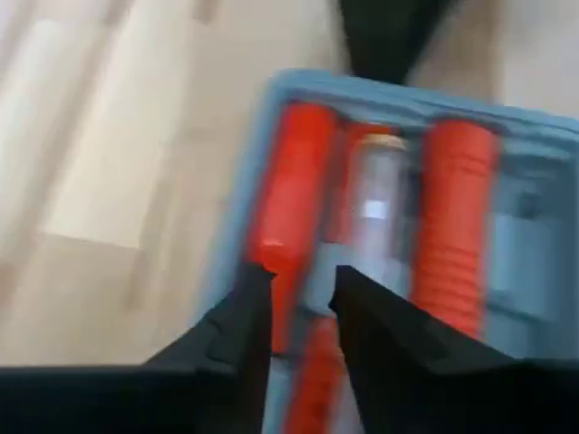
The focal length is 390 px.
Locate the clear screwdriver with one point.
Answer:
[375,205]

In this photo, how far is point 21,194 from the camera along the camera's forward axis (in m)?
0.157

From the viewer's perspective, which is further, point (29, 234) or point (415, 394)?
point (29, 234)

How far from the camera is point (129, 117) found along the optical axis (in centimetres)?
17.0

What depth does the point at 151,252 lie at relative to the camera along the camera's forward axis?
150mm

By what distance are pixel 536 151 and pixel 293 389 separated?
0.110 metres

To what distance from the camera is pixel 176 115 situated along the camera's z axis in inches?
6.71

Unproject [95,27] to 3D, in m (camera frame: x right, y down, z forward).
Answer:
(-0.095, -0.093, 0.187)

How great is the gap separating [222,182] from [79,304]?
0.234ft

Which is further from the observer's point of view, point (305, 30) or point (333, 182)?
point (305, 30)

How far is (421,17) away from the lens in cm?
14.3

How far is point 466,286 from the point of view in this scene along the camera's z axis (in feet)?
0.371

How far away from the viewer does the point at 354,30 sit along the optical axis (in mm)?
153

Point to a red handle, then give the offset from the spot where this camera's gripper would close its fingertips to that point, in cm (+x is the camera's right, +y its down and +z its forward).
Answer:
(291, 181), offset (-0.5, -3.0, 1.5)

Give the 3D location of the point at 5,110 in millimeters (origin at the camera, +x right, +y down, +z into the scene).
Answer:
(-128, -48, 170)

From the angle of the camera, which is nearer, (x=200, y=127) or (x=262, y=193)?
(x=262, y=193)

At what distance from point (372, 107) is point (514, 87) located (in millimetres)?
85

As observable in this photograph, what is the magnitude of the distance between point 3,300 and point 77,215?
41 mm

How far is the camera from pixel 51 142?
16.5cm
